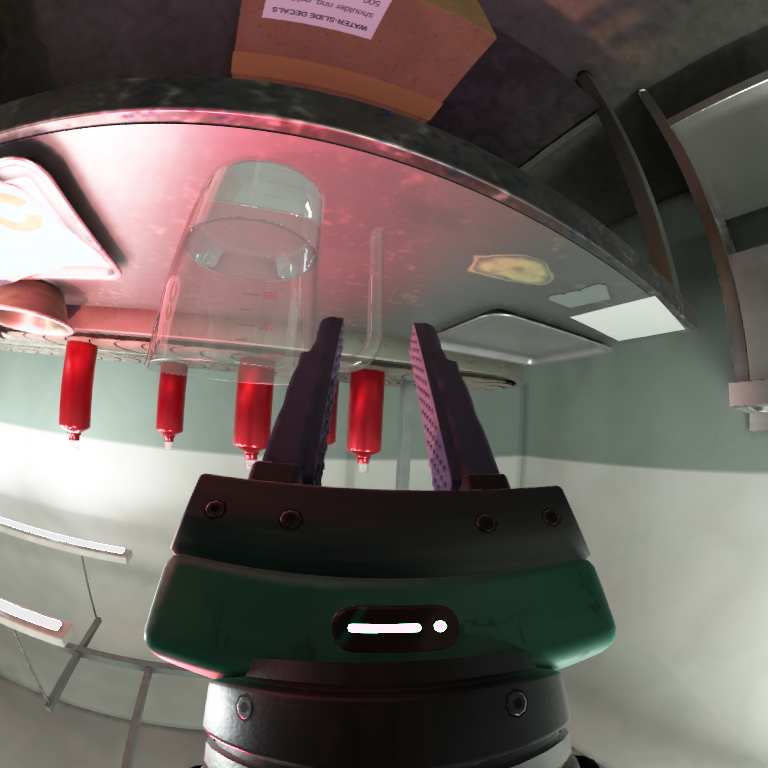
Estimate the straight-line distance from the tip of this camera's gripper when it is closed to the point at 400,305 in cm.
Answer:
32.9

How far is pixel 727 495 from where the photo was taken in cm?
64.5

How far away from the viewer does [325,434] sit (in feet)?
0.33

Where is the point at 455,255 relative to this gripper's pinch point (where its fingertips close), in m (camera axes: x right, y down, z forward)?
(0.077, -0.107, 0.150)

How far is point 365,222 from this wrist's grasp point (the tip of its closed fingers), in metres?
0.15

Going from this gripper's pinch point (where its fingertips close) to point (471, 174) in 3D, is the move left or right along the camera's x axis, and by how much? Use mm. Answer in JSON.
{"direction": "right", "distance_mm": 65}

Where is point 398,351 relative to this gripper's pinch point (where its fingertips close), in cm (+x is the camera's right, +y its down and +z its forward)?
(3.3, -4.2, 51.6)

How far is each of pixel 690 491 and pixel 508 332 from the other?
1.04 m

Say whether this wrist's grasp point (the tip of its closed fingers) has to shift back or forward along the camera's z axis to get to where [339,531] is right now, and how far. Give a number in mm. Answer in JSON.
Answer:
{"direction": "back", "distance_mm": 112}

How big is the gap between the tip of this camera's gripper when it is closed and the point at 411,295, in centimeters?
29.1

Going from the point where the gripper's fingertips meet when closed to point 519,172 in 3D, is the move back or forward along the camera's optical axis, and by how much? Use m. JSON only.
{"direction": "forward", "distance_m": 0.051}

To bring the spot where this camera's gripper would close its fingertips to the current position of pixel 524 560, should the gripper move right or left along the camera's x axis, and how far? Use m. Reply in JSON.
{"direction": "right", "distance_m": 0.029}

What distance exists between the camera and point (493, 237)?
273 mm

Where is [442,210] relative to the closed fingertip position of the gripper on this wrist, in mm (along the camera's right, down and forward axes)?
(51, -116, 75)

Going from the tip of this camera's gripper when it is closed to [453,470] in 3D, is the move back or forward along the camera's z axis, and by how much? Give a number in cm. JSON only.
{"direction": "back", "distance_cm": 8.3}

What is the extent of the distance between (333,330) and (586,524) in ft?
5.18

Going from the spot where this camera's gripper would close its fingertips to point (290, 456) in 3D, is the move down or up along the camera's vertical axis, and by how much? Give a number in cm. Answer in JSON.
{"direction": "down", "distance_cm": 4.4}

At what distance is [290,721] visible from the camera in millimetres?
21

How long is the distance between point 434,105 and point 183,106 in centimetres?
48.5

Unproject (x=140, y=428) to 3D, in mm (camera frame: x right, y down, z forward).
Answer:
(-922, 168, 1008)
